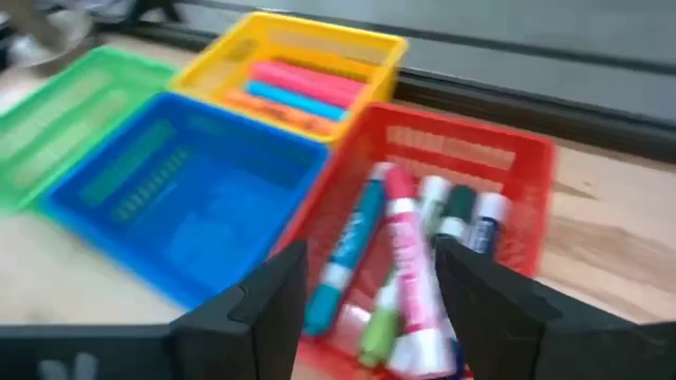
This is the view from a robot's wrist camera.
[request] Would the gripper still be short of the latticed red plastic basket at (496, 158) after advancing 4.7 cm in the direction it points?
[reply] yes
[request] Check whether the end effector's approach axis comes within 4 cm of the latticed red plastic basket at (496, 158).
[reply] no
